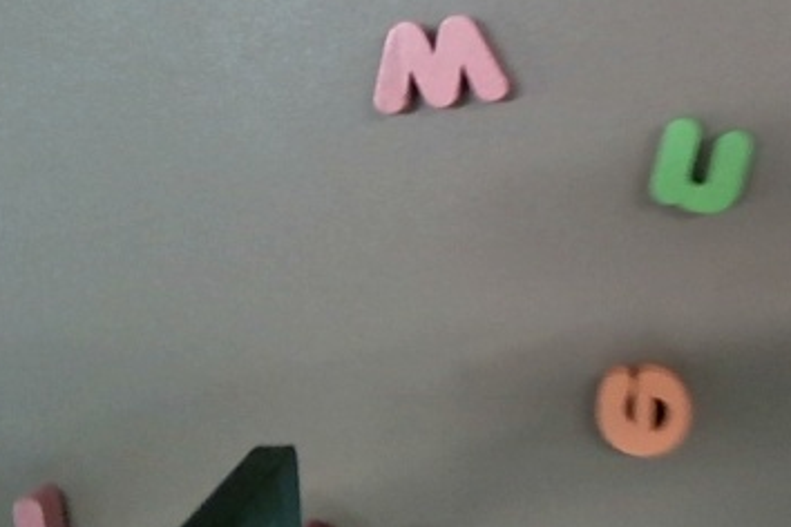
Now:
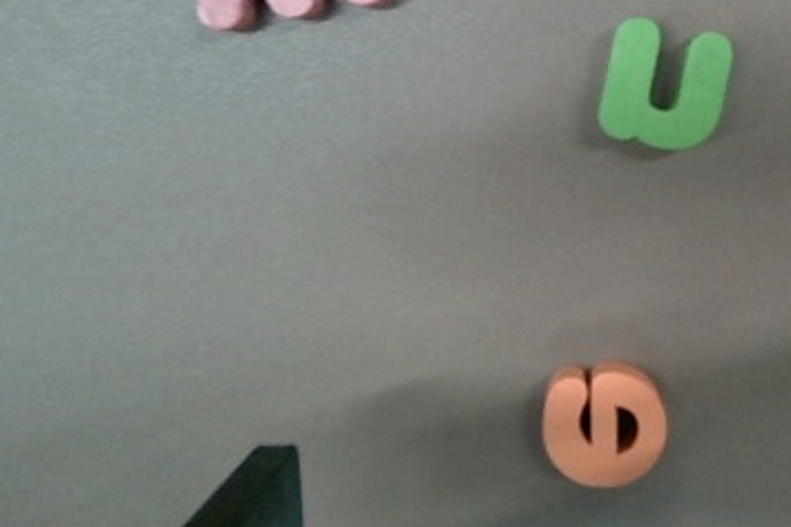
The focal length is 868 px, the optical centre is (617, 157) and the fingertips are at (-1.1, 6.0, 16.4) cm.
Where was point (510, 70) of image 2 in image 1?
[589, 149]
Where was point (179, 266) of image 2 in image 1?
[340, 276]
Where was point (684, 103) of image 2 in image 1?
[714, 181]
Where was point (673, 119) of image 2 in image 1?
[705, 192]
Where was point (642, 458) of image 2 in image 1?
[672, 436]
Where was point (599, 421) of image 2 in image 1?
[640, 407]
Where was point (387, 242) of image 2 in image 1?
[492, 267]
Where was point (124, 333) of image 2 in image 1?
[295, 322]
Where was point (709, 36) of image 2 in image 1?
[735, 134]
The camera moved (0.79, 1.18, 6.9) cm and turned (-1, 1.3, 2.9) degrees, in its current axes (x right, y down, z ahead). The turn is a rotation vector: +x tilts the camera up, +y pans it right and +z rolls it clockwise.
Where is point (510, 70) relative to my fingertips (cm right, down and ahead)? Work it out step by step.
Match in image 1: (589, 149)
Lens distortion: small
Without the rotation = (589, 149) rotated by (1, -1.3, -2.9) degrees = (569, 136)
Shift in y = 136 - 70 = 66 px
Pixels from centre = 136 - 157 = -21 px
Depth = (focal length * move down - pixels from centre * move ahead) / shift = (868 * 1.18 - (-21) * 6.9) / 66 = (1024.24 - (-144.9)) / 66 = 1169.14 / 66 = 17.7 cm
Right of the camera = (x - centre x) * depth / focal length = (510 - 617) * 17.7 / 868 = -2.2 cm
Down from the camera = (y - centre y) * depth / focal length = (70 - 157) * 17.7 / 868 = -1.8 cm
Offset = (right, down, depth) - fingertips = (-2.2, -1.8, 17.7) - (-1.1, 6.0, 16.4) = (-1.1, -7.8, 1.3) cm
Between the fingers? no
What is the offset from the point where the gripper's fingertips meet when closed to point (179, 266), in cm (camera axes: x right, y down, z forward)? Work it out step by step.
Match in image 1: (340, 276)
Lens distortion: small
Without the rotation = (340, 276) rotated by (1, -1.3, -2.9) degrees = (325, 276)
Shift in x = 325 - 179 = 146 px
Pixels from centre = 325 - 617 = -292 px
Depth = (focal length * move right - pixels from centre * move ahead) / shift = (868 * 0.79 - (-292) * 6.9) / 146 = (685.72 - (-2014.8)) / 146 = 2700.52 / 146 = 18.5 cm
Right of the camera = (x - centre x) * depth / focal length = (179 - 617) * 18.5 / 868 = -9.3 cm
Down from the camera = (y - centre y) * depth / focal length = (266 - 157) * 18.5 / 868 = 2.3 cm
Offset = (right, down, depth) - fingertips = (-9.3, 2.3, 18.5) - (-1.1, 6.0, 16.4) = (-8.2, -3.7, 2.1) cm
Between the fingers? no
